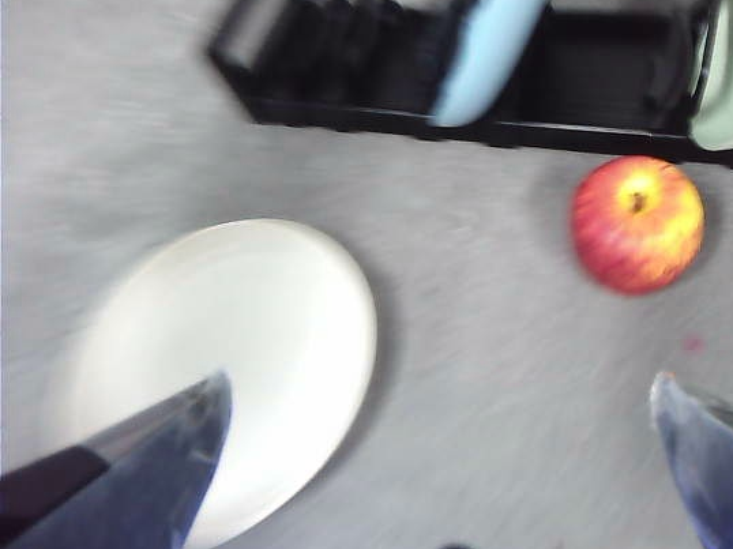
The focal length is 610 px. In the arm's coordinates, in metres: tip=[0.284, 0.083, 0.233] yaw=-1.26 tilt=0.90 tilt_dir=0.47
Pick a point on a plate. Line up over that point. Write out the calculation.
Plate: at (259, 300)
Spot straight below the gripper: (519, 526)
Error right in the picture ≈ -0.169 m
Error up in the picture ≈ 0.145 m
Picture right, in the arm's axes = (cos(yaw), sin(yaw)) = (cos(-1.26), sin(-1.26)) = (0.306, -0.952)
Picture up, in the arm's axes = (-sin(yaw), cos(yaw)) = (0.952, 0.306)
Move = error right × picture right + error up × picture up = -0.169 × (0.306, -0.952) + 0.145 × (0.952, 0.306) = (0.086, 0.205) m
New position = tip + move = (0.284, 0.083) + (0.086, 0.205) = (0.370, 0.288) m
Distance to move = √(0.086² + 0.205²) = 0.222 m
Lined up already (within 0.02 m)? 0.222 ≥ 0.02, so no
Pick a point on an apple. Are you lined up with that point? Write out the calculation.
Apple: at (636, 206)
Spot straight below the gripper: (519, 526)
Error right in the picture ≈ 0.073 m
Error up in the picture ≈ 0.145 m
Picture right, in the arm's axes = (cos(yaw), sin(yaw)) = (cos(-1.26), sin(-1.26)) = (0.306, -0.952)
Picture up, in the arm's axes = (-sin(yaw), cos(yaw)) = (0.952, 0.306)
Move = error right × picture right + error up × picture up = 0.073 × (0.306, -0.952) + 0.145 × (0.952, 0.306) = (0.160, -0.025) m
New position = tip + move = (0.284, 0.083) + (0.160, -0.025) = (0.444, 0.058) m
Distance to move = √(0.160² + (-0.025)²) = 0.162 m
Lined up (within 0.02 m)? 0.162 ≥ 0.02, so no
